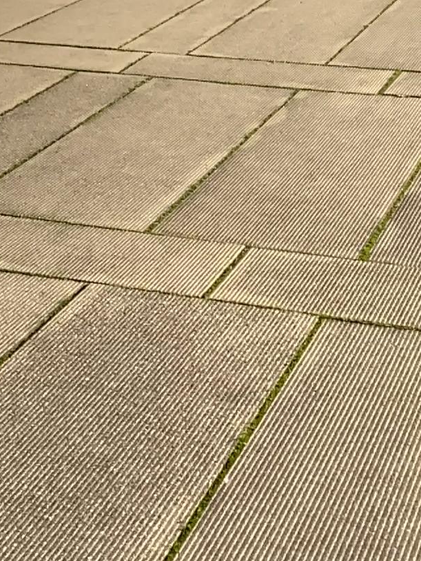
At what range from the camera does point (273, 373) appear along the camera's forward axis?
2814mm

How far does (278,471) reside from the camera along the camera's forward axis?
2.43 metres

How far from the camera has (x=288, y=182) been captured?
400cm

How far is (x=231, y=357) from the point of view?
9.49 feet

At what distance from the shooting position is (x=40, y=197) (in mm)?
3968

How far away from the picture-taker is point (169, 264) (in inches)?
134

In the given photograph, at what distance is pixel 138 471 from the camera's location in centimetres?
245
